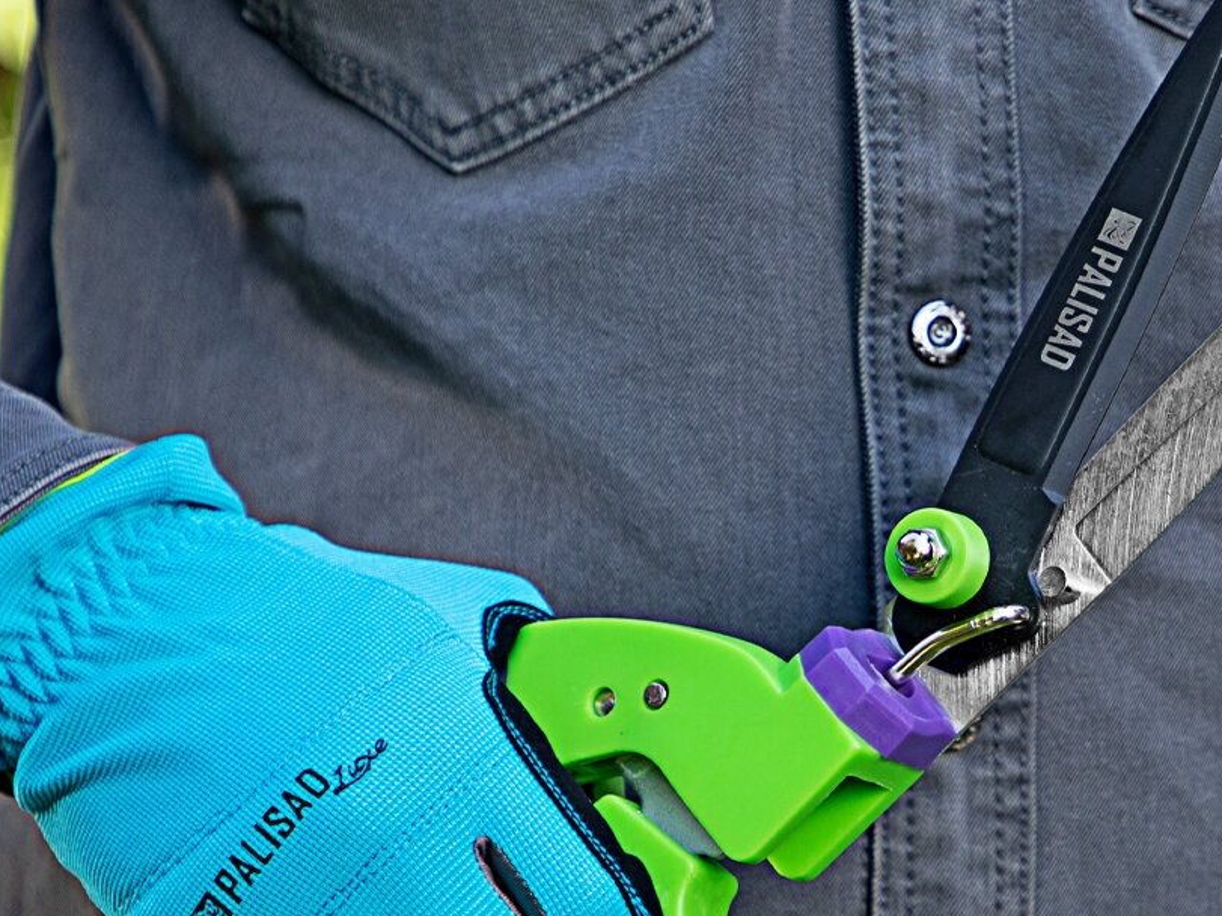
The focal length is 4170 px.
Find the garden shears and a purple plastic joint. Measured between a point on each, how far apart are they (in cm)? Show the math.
Garden shears: pixel (948, 573), depth ≈ 81.2 cm
Purple plastic joint: pixel (876, 695), depth ≈ 80.6 cm
Gap across the image ≈ 2.8 cm
Depth gap = 81.2 - 80.6 = 0.6 cm
Distance = sqrt(gap across the image^2 + depth gap^2) = sqrt(2.8^2 + 0.6^2) = 2.9 cm
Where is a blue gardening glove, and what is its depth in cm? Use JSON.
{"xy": [305, 808], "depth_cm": 81.3}
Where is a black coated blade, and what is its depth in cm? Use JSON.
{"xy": [1108, 277], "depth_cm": 82.7}
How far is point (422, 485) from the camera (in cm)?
89.9
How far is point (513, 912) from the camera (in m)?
0.805
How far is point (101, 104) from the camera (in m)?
0.961
